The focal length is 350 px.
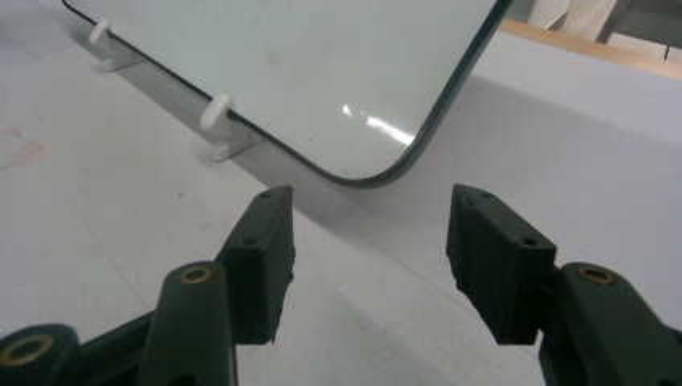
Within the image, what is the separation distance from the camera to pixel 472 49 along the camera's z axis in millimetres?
142

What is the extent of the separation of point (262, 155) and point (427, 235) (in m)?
0.111

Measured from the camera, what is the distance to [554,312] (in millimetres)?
67

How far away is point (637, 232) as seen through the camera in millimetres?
178

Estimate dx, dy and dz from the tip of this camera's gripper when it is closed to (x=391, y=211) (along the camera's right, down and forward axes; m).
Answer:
(0.018, 0.004, 0.074)

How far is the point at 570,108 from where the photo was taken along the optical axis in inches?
10.15

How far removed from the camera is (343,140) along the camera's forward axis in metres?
0.162

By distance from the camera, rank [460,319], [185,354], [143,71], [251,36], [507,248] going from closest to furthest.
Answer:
[185,354] → [507,248] → [460,319] → [251,36] → [143,71]

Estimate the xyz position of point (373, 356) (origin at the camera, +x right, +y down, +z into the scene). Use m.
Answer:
(0.013, 0.063, 0.135)

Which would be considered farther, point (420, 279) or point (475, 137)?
point (475, 137)

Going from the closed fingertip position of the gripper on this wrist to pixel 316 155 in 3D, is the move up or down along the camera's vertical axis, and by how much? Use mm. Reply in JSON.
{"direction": "up", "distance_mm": 24}

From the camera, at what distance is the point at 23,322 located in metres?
0.144

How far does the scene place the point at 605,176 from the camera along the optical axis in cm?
20.7

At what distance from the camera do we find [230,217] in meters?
0.183

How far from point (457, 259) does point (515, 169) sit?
0.141 metres

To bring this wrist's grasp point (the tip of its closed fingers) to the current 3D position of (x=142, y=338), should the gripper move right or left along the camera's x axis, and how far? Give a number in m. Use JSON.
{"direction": "left", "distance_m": 0.045}

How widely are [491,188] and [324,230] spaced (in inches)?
3.89

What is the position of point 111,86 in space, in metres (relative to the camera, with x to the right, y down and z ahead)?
(-0.183, -0.086, 0.278)

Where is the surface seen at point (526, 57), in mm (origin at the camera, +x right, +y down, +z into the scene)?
(169, -123, 316)

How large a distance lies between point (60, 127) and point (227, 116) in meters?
0.136

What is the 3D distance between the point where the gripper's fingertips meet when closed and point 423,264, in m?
0.066

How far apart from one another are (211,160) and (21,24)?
0.329m

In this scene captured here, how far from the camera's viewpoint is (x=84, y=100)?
0.864ft

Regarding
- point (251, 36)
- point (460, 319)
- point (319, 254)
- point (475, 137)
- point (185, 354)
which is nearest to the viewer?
point (185, 354)

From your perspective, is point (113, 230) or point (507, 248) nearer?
point (507, 248)

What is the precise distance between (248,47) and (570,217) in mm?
201
